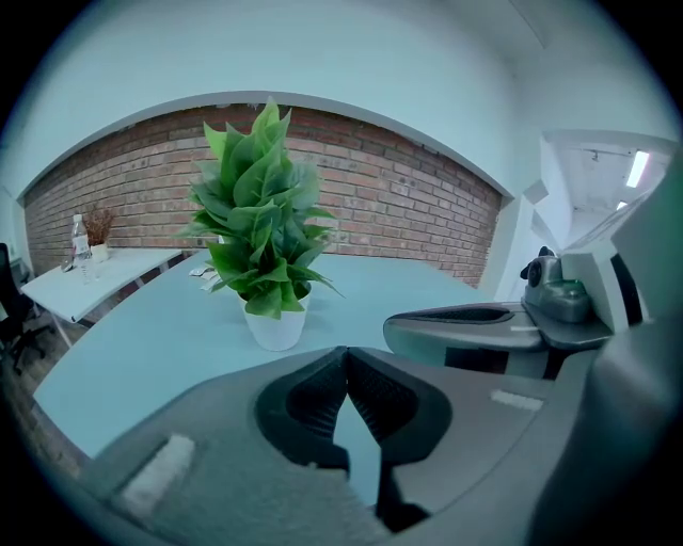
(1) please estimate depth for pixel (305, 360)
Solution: Roughly 8.1 centimeters.
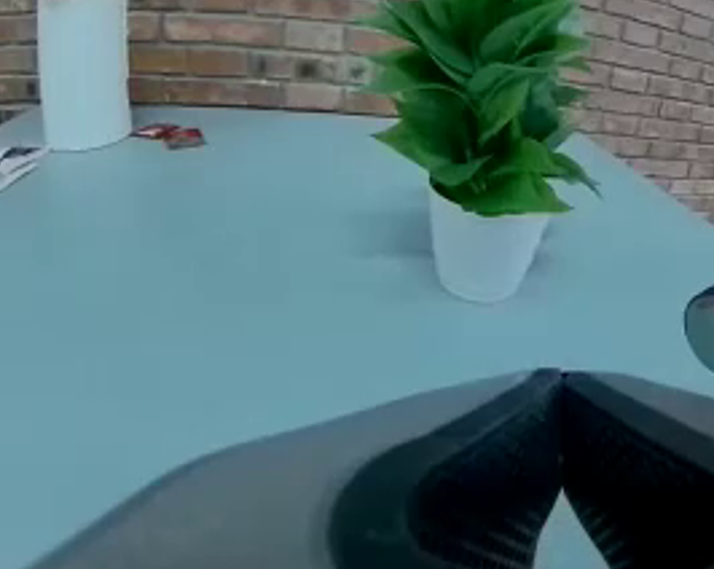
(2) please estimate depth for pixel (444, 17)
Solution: Roughly 20.4 centimeters.
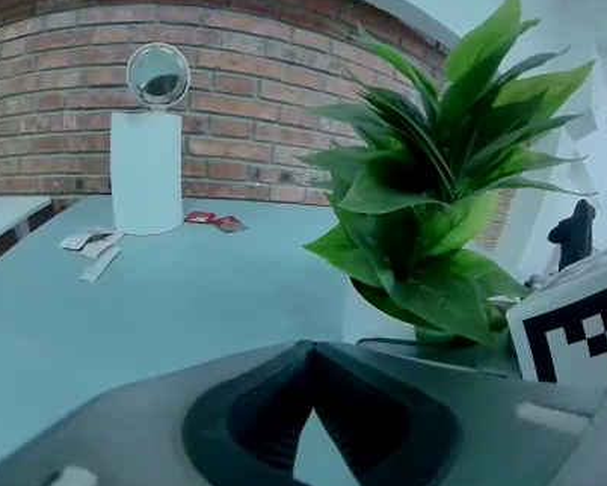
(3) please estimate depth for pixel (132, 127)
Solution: Roughly 29.3 centimeters.
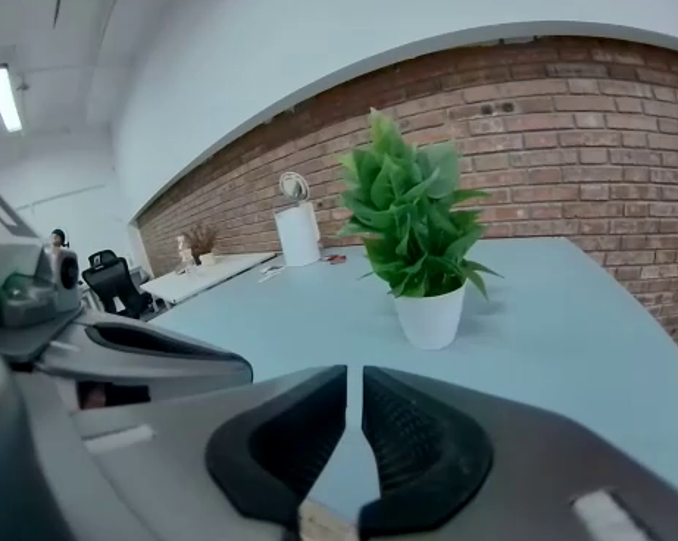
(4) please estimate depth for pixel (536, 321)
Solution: Roughly 26.6 centimeters.
